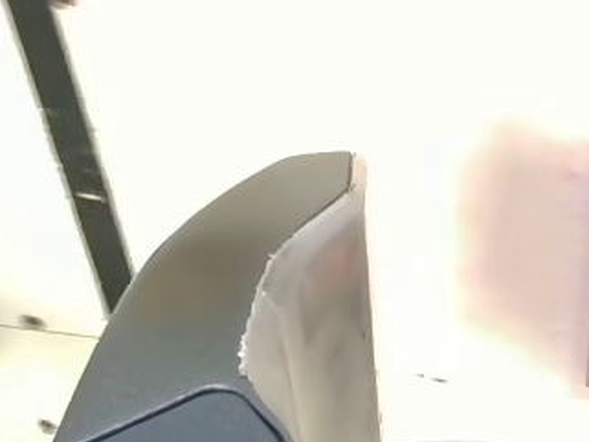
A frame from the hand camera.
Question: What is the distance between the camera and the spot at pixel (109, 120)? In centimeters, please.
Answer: 24.9 centimeters

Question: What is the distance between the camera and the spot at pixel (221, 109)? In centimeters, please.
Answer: 23.2 centimeters

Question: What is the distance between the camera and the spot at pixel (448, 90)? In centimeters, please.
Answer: 20.4 centimeters

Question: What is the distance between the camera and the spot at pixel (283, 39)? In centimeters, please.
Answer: 21.3 centimeters

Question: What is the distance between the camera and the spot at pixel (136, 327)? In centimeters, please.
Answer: 8.6 centimeters

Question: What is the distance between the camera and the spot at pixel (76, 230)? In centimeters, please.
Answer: 28.1 centimeters

